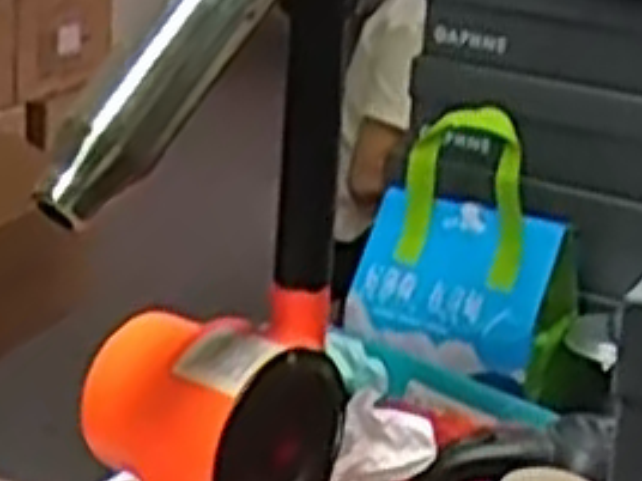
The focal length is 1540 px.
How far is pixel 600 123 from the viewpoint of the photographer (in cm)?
132.2

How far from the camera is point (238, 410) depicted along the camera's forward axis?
2.932ft

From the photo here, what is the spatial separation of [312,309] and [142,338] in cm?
10.4

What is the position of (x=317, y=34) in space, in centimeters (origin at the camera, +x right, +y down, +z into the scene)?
(-0.2, -11.5, 87.0)

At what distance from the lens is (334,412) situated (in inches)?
37.12

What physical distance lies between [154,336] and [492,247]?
1.478 ft

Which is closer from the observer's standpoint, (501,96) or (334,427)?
(334,427)

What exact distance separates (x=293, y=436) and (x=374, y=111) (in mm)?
1189

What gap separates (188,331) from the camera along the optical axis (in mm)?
926

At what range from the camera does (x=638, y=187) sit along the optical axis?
132.2 cm

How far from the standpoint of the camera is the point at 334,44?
870 mm

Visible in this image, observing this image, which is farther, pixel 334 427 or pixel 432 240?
pixel 432 240

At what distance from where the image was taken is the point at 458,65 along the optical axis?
4.436ft

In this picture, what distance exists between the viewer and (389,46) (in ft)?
6.776

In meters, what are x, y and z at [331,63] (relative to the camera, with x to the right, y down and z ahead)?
(0.006, -0.099, 0.873)

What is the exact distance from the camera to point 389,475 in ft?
3.402

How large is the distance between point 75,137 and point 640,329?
324 mm

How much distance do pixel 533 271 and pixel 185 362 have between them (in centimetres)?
44.8

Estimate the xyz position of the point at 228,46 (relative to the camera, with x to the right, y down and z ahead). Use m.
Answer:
(-0.048, -0.101, 0.810)

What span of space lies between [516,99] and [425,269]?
16.7 cm
